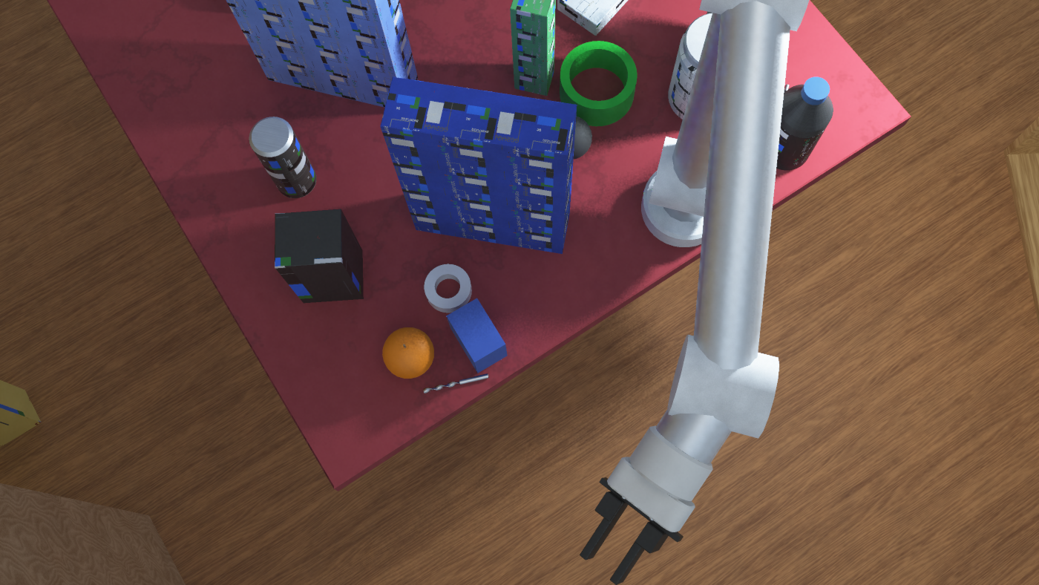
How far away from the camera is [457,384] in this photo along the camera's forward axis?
3.968ft

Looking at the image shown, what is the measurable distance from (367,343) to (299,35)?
385 millimetres

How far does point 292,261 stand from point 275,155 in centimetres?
14.1

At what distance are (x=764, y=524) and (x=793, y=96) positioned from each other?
1.160m

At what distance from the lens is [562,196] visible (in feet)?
3.547

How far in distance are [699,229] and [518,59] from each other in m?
0.315

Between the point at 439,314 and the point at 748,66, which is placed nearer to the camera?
the point at 748,66

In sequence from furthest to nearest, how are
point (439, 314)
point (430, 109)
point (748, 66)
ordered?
1. point (439, 314)
2. point (430, 109)
3. point (748, 66)

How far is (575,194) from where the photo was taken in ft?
4.214

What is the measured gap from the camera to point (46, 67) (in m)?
2.433

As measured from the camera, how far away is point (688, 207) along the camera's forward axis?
3.824ft

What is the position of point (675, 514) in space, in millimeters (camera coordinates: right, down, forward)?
(150, 212, 945)

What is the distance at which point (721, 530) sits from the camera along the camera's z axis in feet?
6.773

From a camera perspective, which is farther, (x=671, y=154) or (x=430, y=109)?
(x=671, y=154)

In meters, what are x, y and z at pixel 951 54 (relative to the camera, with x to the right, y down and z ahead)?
(1.042, -0.575, 2.384)

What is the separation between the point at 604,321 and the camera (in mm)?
2206

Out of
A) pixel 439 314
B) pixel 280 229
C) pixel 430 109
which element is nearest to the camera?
pixel 430 109

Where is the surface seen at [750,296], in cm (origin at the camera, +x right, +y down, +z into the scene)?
(21.4, 0.4, 91.4)

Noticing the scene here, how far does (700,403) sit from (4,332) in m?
1.864

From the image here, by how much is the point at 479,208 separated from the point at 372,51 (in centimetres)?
23.3

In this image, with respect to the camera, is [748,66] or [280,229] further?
[280,229]

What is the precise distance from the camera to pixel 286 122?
117.9 centimetres

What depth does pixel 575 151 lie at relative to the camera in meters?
1.258
